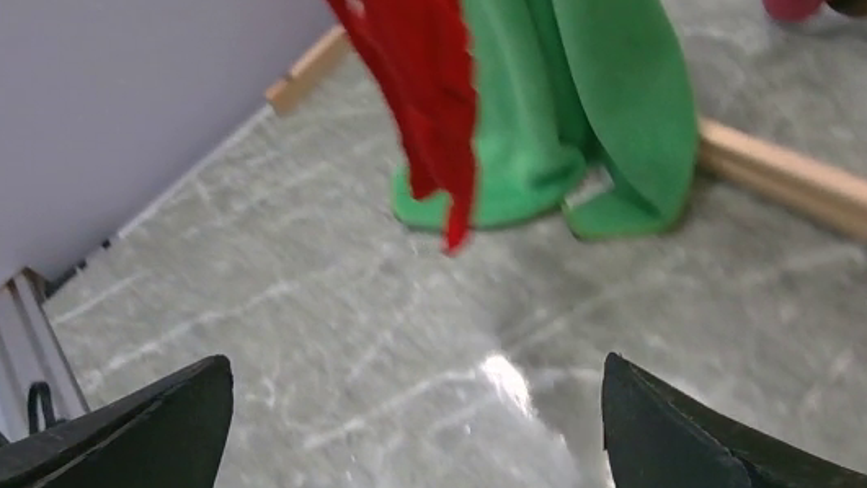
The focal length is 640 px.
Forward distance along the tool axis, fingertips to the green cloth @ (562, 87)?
approximately 0.276 m

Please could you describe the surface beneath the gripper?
It is a grey, marble-look surface with pale veins and a bright shiny reflection.

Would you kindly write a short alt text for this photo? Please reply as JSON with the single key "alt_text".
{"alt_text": "Wrist-camera view of two dark gripper jaws, with red and green soft-looking material ahead of them"}

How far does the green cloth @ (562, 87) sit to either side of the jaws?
right by 0.083 m

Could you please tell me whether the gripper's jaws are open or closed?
Open, with nothing between them

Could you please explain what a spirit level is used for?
A spirit level is used to check whether a surface is perfectly horizontal or vertical.

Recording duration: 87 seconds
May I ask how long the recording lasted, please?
The recording lasted 87 seconds.

